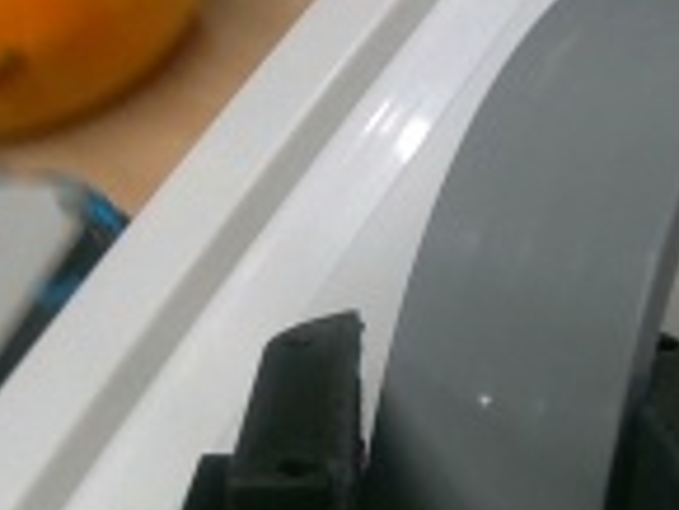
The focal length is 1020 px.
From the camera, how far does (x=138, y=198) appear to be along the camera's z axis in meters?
0.390

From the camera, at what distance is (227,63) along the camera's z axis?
1.443ft

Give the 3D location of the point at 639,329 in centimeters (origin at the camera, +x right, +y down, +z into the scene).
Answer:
(2.6, 0.6, 8.7)

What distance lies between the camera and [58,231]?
21.7 centimetres

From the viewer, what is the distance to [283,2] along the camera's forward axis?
466 millimetres

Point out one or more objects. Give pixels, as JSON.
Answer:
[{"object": "grey handle", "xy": [643, 147]}]

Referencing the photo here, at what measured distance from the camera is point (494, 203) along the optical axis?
0.100 meters

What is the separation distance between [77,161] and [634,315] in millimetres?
355

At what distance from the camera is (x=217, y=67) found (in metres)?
0.440

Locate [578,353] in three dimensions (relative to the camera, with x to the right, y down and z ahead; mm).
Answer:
(21, 9, 89)

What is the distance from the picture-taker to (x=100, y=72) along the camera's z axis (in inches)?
16.09

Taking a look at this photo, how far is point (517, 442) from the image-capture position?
0.091 meters
